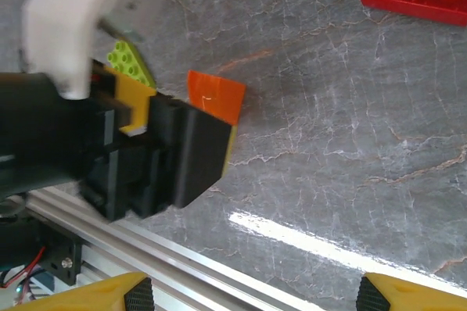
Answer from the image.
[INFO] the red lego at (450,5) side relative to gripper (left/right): right
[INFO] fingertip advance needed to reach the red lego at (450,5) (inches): 5
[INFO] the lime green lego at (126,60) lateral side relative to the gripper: left
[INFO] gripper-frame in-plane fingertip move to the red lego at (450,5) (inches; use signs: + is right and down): (4, -3)
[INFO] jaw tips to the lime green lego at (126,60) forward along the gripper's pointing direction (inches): 10
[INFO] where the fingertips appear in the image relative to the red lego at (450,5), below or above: below
